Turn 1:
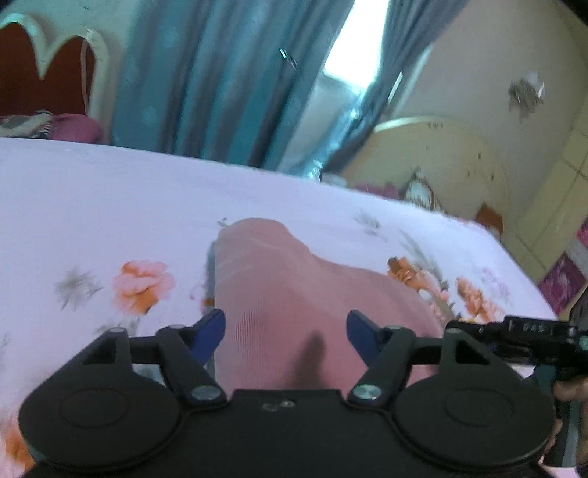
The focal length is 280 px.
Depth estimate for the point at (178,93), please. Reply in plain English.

The point at (178,93) has a depth from the camera of 94.8 cm.

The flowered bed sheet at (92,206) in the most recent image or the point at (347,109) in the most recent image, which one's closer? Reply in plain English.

The point at (347,109) in the most recent image and the flowered bed sheet at (92,206) in the most recent image differ in depth, and the closer of them is the flowered bed sheet at (92,206) in the most recent image.

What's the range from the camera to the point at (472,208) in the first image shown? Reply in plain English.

The depth of the point at (472,208) in the first image shown is 169.1 cm.

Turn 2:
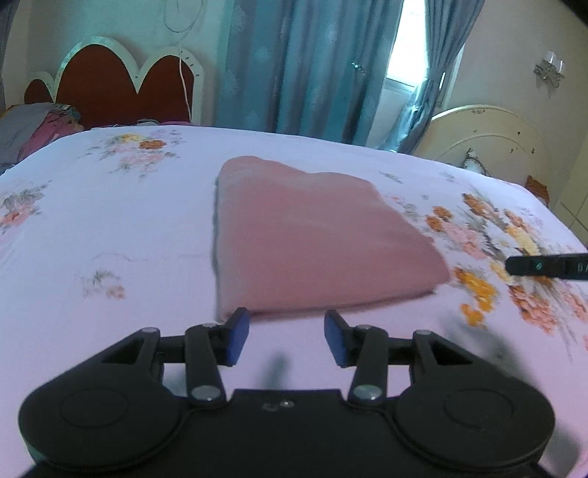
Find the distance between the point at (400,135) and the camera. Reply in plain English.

From where the picture was taken, the point at (400,135) is about 140.3 cm away.

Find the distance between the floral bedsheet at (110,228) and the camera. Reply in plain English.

The depth of the floral bedsheet at (110,228) is 26.6 cm.

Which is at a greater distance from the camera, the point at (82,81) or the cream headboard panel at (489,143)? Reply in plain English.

Of the pair the point at (82,81) and the cream headboard panel at (489,143), the one farther out is the cream headboard panel at (489,143).

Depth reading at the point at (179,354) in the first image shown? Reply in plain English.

From the lens, the point at (179,354) in the first image shown is about 7.6 cm away.

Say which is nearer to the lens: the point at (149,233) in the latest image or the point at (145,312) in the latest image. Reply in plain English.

Of the point at (149,233) in the latest image and the point at (145,312) in the latest image, the lower depth value goes to the point at (145,312) in the latest image.

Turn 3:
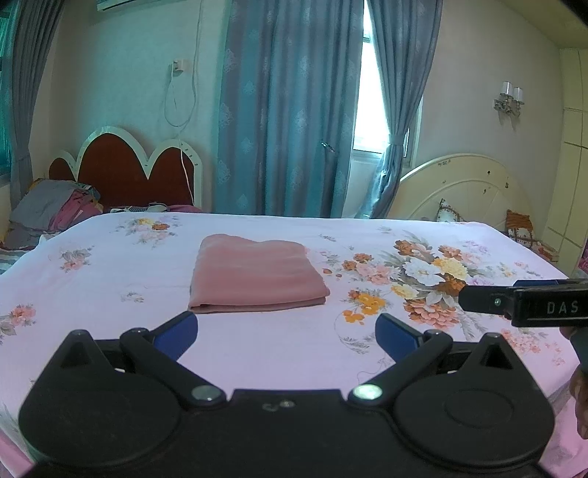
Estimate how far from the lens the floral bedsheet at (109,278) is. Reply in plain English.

The photo places the floral bedsheet at (109,278) at a depth of 46.8 cm.

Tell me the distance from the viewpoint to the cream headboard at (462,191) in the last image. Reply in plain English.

As far as I can tell, the cream headboard at (462,191) in the last image is 176.3 cm from the camera.

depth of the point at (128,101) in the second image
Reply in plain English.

The photo places the point at (128,101) in the second image at a depth of 115.9 cm.

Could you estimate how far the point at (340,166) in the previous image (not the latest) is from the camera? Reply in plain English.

The point at (340,166) in the previous image (not the latest) is at a depth of 54.4 cm.

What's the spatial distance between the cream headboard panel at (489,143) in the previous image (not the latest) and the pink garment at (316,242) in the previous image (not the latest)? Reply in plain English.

The direct distance between the cream headboard panel at (489,143) in the previous image (not the latest) and the pink garment at (316,242) in the previous image (not the latest) works out to 196.5 cm.

